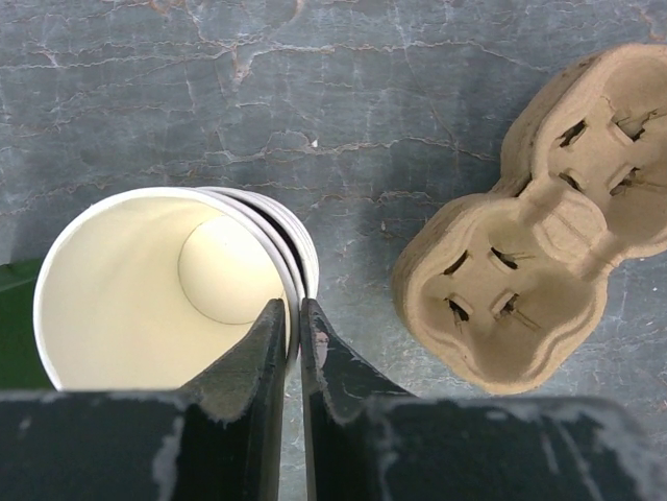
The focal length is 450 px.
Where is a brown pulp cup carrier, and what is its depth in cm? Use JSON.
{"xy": [617, 159], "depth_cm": 28.7}
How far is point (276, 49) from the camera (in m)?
0.323
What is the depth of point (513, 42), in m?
0.320
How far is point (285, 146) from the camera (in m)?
0.332
